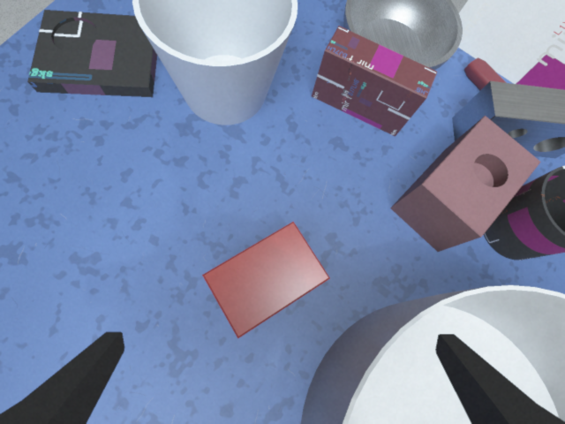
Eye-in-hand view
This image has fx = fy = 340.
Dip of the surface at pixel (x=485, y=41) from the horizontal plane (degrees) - 73 deg
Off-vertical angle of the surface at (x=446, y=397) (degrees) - 90 deg
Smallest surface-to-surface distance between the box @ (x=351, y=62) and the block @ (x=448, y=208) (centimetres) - 3.3 cm
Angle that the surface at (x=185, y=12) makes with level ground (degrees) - 80 deg
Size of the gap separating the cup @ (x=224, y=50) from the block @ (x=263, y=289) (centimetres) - 8.3 cm
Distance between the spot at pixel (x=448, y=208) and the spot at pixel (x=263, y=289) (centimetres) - 11.4 cm
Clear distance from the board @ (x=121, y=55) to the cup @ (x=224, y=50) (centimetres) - 1.9 cm
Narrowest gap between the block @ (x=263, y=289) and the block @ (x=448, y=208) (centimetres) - 7.6 cm
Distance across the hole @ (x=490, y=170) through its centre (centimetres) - 2.2 cm
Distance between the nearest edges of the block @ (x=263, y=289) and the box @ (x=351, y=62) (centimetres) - 10.9 cm
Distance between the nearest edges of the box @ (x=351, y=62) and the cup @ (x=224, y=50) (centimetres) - 2.6 cm
